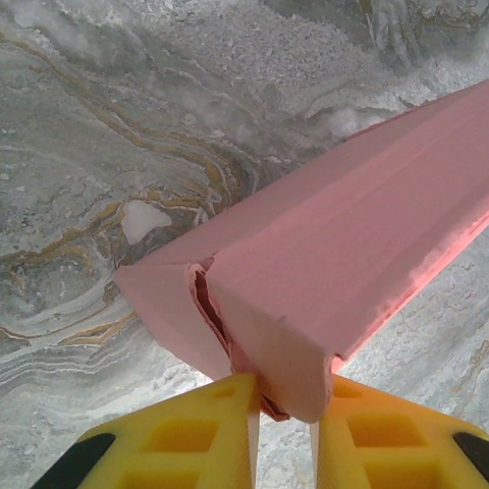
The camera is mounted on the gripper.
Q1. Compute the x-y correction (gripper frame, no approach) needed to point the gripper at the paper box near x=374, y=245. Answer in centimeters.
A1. Right by 2.0 centimeters / up by 3.3 centimeters

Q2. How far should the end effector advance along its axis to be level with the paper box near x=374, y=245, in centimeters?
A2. 1.1 centimeters

